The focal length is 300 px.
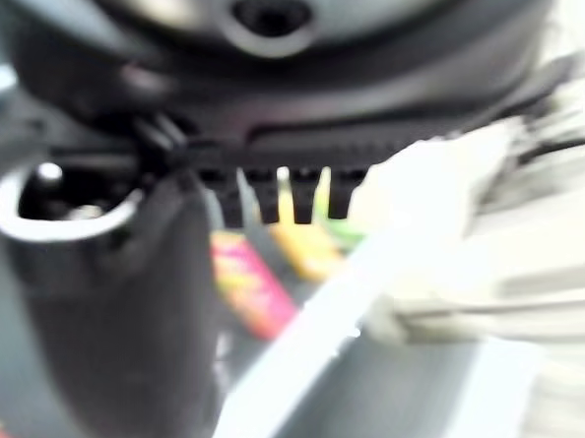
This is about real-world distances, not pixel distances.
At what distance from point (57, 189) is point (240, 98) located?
0.045 m

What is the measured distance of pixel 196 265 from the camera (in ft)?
0.264

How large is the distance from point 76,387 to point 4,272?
505 mm

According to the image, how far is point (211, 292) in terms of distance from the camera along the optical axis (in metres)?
0.094

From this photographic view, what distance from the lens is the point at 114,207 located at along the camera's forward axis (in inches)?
2.52

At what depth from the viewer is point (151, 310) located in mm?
76

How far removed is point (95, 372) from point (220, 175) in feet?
0.215

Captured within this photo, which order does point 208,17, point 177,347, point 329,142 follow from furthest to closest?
point 177,347 → point 329,142 → point 208,17

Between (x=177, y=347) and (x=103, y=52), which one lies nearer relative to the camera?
(x=103, y=52)

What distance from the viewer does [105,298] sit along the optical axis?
0.069 m

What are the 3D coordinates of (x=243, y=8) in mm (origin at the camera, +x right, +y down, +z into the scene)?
(-6, -28, 40)

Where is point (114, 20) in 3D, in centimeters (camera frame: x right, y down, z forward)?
(-2.4, -2.7, 4.1)

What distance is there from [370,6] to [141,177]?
5.2cm

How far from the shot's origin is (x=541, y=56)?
0.062m

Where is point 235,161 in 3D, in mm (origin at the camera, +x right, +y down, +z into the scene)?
(-12, -13, 66)

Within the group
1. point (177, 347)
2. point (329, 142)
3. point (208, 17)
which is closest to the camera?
point (208, 17)

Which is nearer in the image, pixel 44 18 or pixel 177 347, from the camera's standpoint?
pixel 44 18

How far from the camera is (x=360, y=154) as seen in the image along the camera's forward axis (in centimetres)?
6.6

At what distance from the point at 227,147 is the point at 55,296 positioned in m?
0.050

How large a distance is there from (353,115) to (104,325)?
7.5 centimetres

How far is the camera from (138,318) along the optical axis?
0.247 feet

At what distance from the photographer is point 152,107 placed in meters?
0.052

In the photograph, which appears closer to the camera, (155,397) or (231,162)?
(231,162)
